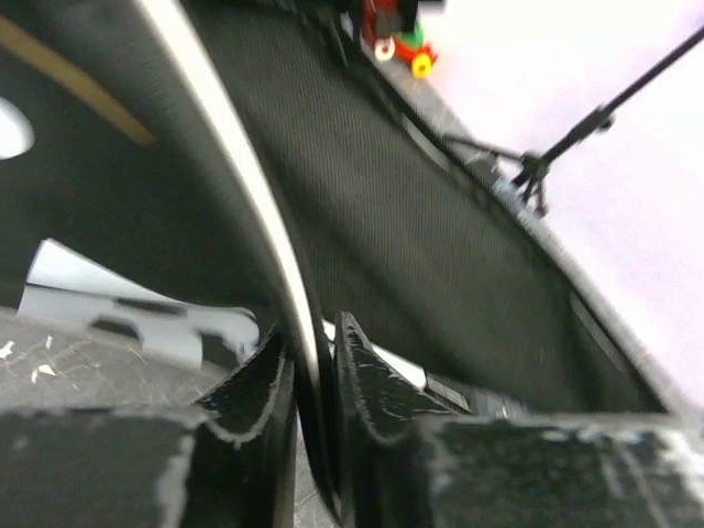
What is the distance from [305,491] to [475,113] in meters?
0.578

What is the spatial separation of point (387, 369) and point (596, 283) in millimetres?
629

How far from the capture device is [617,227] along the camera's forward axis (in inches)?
24.11

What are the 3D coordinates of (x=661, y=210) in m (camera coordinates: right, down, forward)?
(0.362, -0.063, 0.575)

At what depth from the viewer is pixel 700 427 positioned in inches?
22.60

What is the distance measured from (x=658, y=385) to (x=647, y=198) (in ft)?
0.742

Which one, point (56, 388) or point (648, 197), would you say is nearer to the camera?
point (56, 388)

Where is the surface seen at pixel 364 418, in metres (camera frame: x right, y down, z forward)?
(0.002, 0.024, 0.073)

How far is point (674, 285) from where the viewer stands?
585 millimetres

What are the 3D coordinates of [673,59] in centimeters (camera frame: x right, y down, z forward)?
(32.8, -20.8, 50.1)

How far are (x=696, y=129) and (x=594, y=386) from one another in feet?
1.005

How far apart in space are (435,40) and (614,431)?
77.7cm

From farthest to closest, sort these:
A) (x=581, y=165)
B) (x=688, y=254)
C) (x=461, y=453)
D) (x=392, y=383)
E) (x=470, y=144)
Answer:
(x=470, y=144) → (x=581, y=165) → (x=688, y=254) → (x=392, y=383) → (x=461, y=453)

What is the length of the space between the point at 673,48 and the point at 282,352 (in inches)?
23.64

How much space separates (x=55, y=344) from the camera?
27.3 cm

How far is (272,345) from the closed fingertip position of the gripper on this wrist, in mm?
38

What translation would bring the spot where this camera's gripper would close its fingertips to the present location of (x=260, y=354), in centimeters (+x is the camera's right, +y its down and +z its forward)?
(-1.1, 0.2, -4.2)

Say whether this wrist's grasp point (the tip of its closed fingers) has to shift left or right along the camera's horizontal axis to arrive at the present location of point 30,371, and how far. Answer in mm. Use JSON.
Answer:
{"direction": "left", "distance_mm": 173}

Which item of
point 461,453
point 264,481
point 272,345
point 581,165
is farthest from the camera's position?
point 581,165

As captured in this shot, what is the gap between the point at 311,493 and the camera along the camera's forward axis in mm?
302

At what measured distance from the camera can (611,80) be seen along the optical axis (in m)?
0.576

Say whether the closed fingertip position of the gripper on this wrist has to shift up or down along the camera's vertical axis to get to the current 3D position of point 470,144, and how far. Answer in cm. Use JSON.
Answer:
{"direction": "up", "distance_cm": 18.5}

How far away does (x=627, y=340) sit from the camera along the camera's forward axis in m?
0.634

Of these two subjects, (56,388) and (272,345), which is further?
(56,388)

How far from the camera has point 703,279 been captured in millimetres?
564

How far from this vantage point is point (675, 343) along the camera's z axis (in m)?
0.599

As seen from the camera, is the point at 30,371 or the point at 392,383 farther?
the point at 30,371
